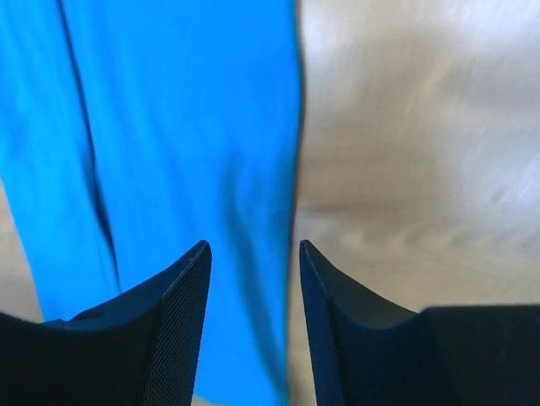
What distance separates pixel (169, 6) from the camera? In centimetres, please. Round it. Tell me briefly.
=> It's roughly 16 cm from the lens.
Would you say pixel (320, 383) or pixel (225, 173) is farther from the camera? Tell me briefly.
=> That would be pixel (225, 173).
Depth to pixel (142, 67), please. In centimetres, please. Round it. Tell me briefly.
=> 18 cm from the camera.
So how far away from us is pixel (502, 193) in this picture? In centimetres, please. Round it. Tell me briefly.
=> I'd say 14 cm.
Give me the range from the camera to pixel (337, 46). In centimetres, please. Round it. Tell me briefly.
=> 14 cm.
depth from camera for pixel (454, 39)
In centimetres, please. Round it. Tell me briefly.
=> Roughly 13 cm from the viewpoint.
